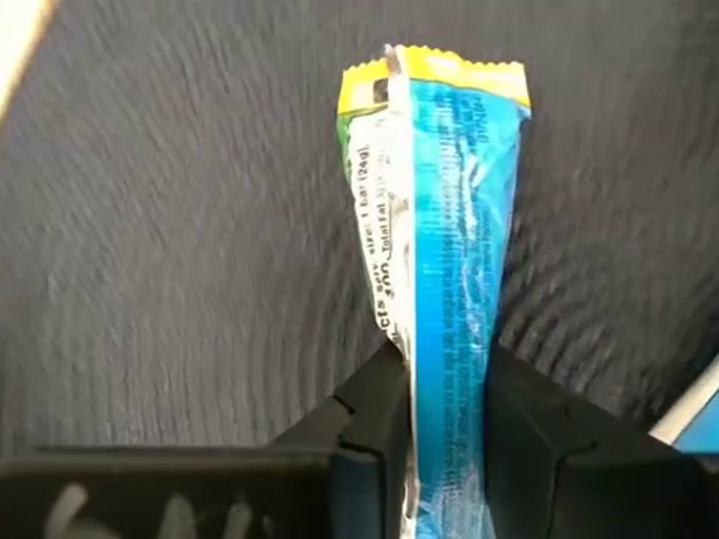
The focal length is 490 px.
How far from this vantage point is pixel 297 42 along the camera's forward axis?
0.130 m

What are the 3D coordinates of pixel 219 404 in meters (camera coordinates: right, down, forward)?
(-0.039, 0.038, 0.137)

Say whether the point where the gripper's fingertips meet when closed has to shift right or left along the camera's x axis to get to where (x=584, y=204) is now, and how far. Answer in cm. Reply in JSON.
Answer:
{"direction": "right", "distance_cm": 3.5}

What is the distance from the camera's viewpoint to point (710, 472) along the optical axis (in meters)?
0.033

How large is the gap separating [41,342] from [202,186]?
0.067m

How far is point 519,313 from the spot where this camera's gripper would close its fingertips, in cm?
2.4

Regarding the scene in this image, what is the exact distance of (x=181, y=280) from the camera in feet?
0.457

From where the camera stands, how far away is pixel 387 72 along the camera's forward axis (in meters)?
0.096

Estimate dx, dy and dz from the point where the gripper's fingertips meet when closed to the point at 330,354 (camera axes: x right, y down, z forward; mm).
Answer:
(-26, 2, 21)

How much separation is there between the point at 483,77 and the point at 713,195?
0.198 ft

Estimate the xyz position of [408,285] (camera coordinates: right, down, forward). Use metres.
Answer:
(0.009, 0.003, 0.088)

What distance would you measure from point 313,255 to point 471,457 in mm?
67

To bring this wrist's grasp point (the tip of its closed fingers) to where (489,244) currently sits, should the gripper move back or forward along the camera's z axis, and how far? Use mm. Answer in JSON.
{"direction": "back", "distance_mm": 20}

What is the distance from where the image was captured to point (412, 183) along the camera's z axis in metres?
0.088

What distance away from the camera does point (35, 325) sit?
0.149 m

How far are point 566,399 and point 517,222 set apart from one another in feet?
0.180

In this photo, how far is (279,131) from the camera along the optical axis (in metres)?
0.132

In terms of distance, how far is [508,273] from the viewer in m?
0.117

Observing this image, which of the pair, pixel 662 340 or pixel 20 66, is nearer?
pixel 662 340

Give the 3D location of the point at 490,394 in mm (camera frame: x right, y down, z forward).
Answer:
(22, 21, 80)

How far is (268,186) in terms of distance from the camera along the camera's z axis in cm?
13.4

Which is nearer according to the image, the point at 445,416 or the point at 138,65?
the point at 445,416

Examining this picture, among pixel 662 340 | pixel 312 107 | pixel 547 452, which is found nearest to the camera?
pixel 547 452

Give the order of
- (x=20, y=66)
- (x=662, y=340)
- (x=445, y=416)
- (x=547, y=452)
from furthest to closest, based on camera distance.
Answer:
(x=20, y=66) > (x=662, y=340) > (x=445, y=416) > (x=547, y=452)

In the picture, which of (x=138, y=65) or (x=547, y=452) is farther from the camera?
(x=138, y=65)

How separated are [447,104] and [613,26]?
5.3 cm

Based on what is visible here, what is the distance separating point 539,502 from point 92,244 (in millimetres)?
137
